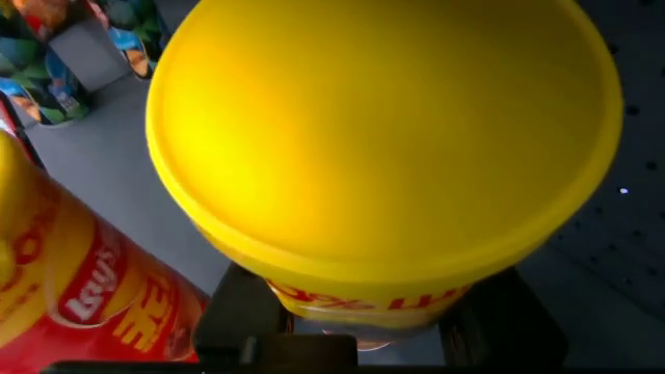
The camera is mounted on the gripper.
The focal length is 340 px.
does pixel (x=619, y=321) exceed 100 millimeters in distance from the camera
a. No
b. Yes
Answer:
b
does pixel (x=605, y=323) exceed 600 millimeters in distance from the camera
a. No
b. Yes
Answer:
a
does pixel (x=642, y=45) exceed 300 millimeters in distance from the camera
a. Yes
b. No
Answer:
b
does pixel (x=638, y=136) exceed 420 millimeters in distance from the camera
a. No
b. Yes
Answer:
a
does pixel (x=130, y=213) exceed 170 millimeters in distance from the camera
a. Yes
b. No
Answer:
a
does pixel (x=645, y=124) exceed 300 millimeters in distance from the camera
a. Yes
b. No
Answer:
b
